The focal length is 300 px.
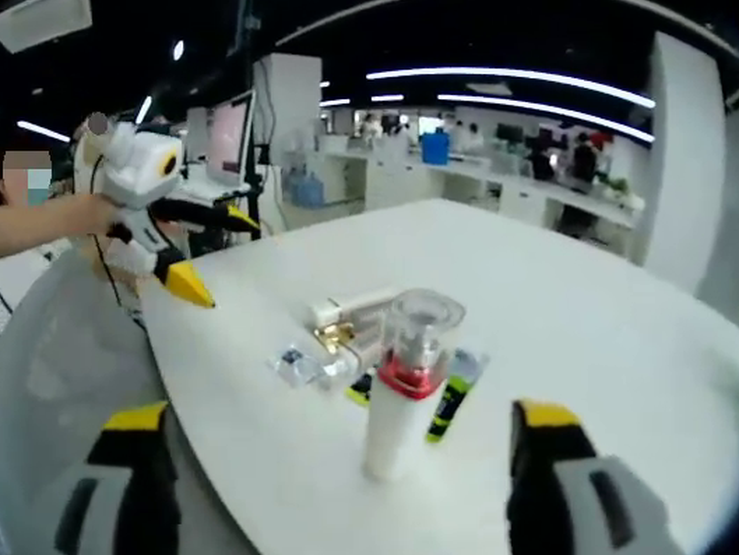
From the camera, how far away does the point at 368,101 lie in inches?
197.13

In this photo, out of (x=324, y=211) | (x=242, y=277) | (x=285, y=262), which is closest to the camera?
(x=242, y=277)

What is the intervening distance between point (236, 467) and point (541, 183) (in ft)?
10.556

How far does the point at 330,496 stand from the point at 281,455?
60mm

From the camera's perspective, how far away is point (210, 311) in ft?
1.344

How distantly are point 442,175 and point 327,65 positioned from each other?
3688mm

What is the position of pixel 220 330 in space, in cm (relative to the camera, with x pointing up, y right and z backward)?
(-7.6, -20.9, -37.0)

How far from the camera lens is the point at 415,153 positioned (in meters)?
3.327

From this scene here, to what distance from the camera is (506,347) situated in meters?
0.369

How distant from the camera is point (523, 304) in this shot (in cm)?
47.4

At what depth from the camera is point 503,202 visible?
214.9cm

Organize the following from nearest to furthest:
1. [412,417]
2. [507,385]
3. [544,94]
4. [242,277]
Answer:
[412,417] < [507,385] < [242,277] < [544,94]

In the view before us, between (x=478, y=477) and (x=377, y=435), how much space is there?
0.385 ft

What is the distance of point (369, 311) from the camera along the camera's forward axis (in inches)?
15.30

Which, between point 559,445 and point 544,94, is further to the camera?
point 544,94

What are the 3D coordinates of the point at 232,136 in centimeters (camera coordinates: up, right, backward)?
(37.0, -34.9, -63.8)

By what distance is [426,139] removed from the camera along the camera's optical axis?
8.835 ft

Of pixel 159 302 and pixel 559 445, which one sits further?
pixel 159 302

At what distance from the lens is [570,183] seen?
2.643m

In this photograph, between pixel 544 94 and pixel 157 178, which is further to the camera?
pixel 544 94

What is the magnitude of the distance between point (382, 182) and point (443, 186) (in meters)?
0.645

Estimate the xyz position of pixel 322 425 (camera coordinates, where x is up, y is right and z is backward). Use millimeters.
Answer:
(-144, -44, -256)

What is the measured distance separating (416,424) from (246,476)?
0.157m
